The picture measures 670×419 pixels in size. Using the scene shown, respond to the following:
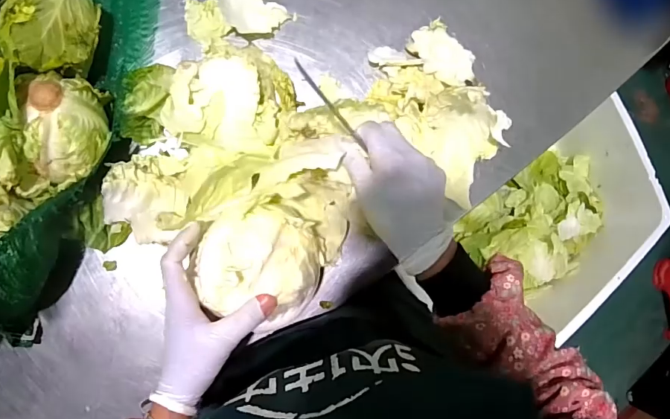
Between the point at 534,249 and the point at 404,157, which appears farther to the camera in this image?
the point at 534,249

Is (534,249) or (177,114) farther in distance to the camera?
(534,249)

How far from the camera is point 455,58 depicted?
0.48 meters

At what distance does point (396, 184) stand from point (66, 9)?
1.176 feet

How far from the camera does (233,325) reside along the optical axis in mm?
351

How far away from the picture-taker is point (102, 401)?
0.46 meters

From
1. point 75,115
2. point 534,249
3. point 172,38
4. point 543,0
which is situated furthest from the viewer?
point 534,249

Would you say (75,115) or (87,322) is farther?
(87,322)

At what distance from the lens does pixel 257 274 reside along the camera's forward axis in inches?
14.27

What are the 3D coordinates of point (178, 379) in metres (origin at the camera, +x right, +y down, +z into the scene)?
(-0.127, 0.138, 0.338)

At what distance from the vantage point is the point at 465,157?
49.1 cm

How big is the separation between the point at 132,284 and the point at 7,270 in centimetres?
15.2

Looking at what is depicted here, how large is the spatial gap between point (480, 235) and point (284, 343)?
583 millimetres

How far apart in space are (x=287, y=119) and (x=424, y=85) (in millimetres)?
141

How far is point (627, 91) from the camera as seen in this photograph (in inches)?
55.16

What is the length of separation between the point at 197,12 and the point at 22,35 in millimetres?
196

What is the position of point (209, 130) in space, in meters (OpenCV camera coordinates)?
(-0.126, -0.081, 0.444)

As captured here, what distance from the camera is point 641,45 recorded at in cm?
53.4

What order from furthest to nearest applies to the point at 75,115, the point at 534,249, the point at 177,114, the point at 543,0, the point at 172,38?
the point at 534,249 > the point at 543,0 > the point at 172,38 > the point at 177,114 > the point at 75,115

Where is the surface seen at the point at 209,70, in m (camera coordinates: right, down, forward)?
(-0.130, -0.147, 0.452)

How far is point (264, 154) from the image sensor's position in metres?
0.43

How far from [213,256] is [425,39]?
13.19 inches

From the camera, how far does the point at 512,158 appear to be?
51.5cm
